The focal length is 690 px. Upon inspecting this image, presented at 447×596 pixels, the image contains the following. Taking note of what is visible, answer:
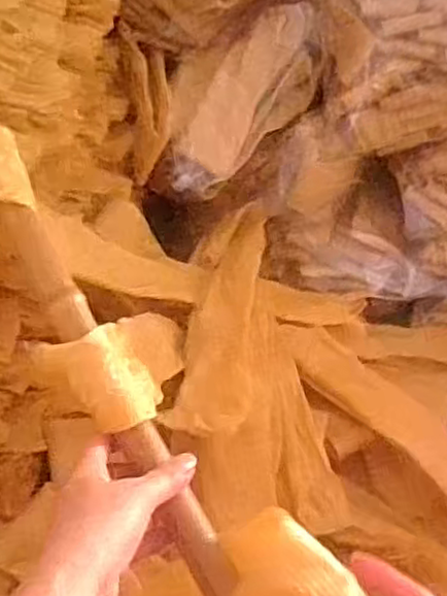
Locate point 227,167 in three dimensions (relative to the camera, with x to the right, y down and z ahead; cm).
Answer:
(0.5, -18.2, 96.2)

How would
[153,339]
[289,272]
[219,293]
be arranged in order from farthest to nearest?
[289,272] > [219,293] > [153,339]

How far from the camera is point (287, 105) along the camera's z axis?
100.1cm

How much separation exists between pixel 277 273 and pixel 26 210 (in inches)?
23.75

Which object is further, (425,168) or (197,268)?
(425,168)

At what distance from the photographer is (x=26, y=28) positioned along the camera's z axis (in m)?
0.814

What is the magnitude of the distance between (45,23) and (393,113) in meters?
0.486

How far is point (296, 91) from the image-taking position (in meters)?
1.001

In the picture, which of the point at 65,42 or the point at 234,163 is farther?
the point at 234,163

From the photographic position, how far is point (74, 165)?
2.821 feet

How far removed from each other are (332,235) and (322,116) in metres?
0.177

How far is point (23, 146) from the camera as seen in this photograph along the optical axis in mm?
745

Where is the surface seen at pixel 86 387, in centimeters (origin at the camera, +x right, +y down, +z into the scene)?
(-9.2, 6.0, 46.0)

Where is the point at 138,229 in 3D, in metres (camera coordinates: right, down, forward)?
(-0.112, -0.091, 0.908)

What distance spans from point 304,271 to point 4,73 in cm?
49.7

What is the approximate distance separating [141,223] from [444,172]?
0.437 m

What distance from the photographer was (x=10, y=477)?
64.2 cm

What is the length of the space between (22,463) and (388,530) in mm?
381

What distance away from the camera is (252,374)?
733 millimetres

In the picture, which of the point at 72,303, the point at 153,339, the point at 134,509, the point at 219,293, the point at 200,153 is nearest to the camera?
the point at 134,509

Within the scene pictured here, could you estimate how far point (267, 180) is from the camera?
1.019 metres

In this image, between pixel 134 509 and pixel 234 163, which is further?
pixel 234 163

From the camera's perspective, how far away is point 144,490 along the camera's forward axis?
41.7 cm
